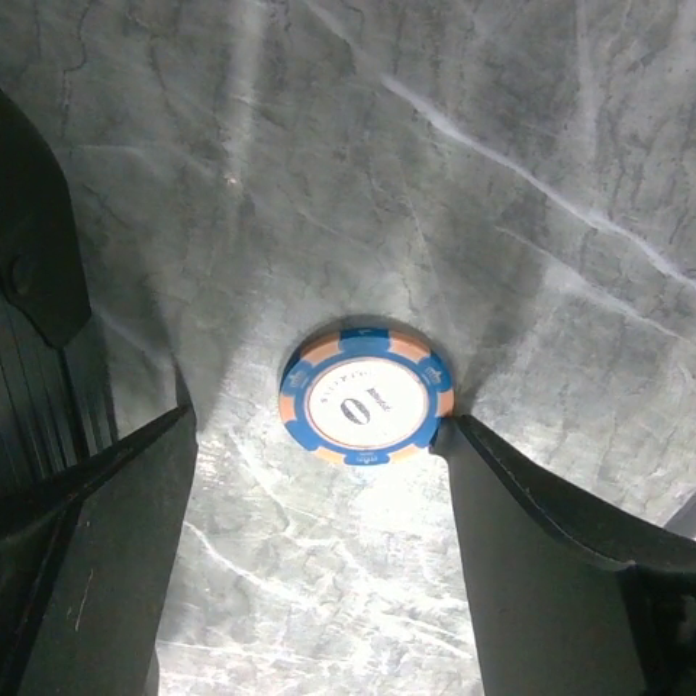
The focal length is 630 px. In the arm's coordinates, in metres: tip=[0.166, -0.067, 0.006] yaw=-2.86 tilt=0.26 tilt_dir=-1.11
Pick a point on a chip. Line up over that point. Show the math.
Chip: pixel (367, 390)
Where the gripper would land: (317, 424)
Offset right in the image ≈ 0.012 m
Offset up in the image ≈ 0.012 m
Image right, in the arm's axes = (cos(yaw), sin(yaw)) = (cos(-2.86), sin(-2.86)) = (-0.961, -0.278)
Image up, in the arm's axes = (-sin(yaw), cos(yaw)) = (0.278, -0.961)
Move = offset right · image right + offset up · image up = 0.012 · (-0.961, -0.278) + 0.012 · (0.278, -0.961) = (-0.008, -0.015) m
New position = tip + move = (0.166, -0.067) + (-0.008, -0.015) = (0.158, -0.082) m
Distance to move = √((-0.008)² + (-0.015)²) = 0.017 m
Lined up already (within 0.02 m)? 0.017 < 0.02, so yes
